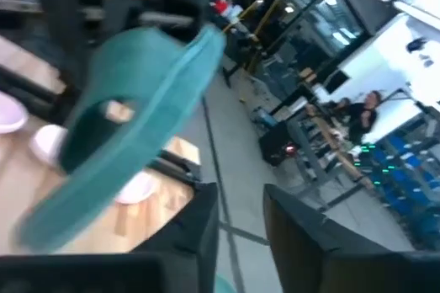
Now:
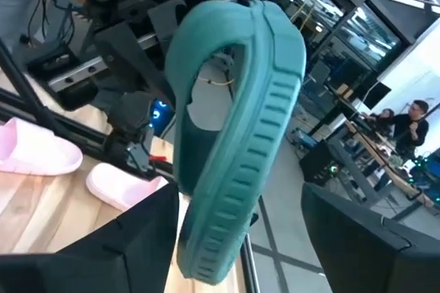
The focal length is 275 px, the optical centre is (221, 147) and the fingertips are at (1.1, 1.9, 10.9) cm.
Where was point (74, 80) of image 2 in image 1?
[0, 5]
